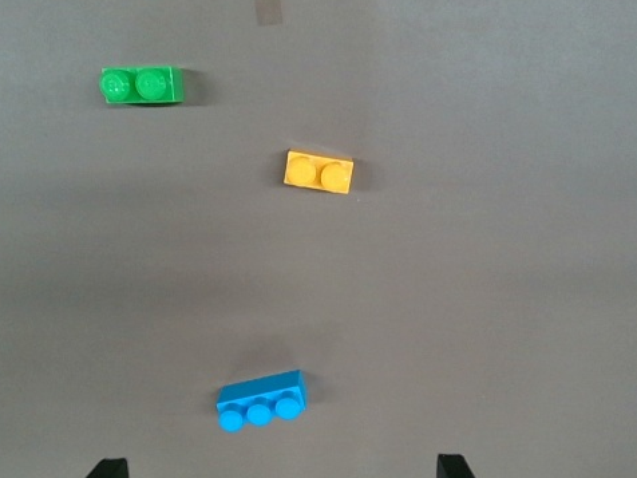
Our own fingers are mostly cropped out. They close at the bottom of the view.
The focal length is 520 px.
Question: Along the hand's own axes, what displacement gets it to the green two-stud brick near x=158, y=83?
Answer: Left 0.130 m, up 0.199 m, forward 0.306 m

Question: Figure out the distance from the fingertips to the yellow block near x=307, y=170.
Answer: ~0.355 m

